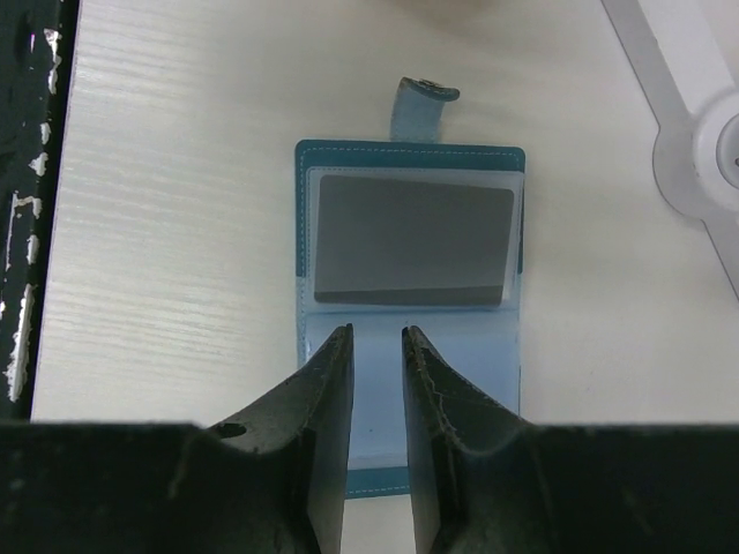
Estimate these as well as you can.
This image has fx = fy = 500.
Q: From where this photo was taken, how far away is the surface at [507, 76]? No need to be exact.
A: approximately 9 in
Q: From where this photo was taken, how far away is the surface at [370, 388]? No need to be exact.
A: approximately 8 in
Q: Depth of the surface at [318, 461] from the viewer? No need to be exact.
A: approximately 3 in
